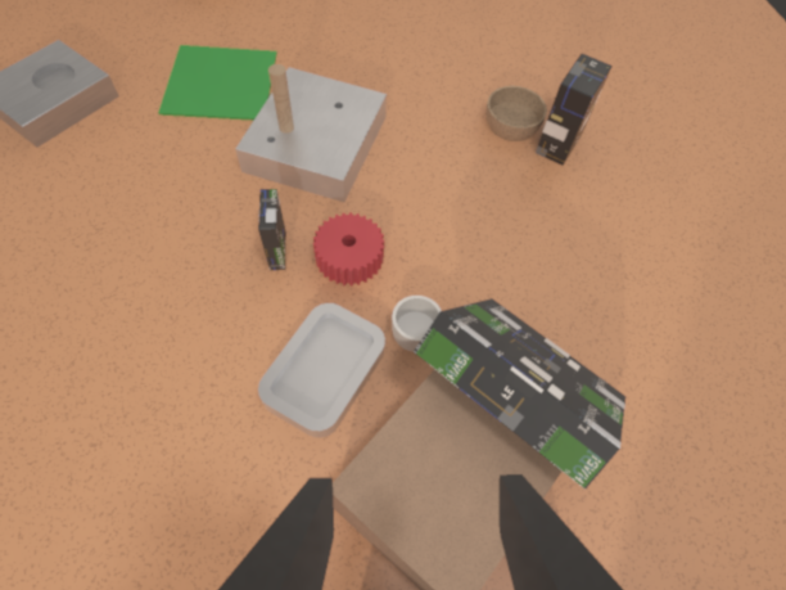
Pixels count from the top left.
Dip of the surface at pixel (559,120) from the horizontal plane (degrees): 90 deg
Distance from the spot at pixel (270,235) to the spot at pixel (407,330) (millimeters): 120 mm
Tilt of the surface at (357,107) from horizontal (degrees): 0 deg
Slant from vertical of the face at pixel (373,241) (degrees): 90 deg
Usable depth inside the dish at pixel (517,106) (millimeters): 16 mm
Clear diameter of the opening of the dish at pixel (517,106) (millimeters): 51 mm
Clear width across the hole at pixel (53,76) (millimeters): 35 mm
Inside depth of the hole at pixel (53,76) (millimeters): 6 mm
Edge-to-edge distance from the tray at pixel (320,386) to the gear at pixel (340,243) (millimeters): 25 mm
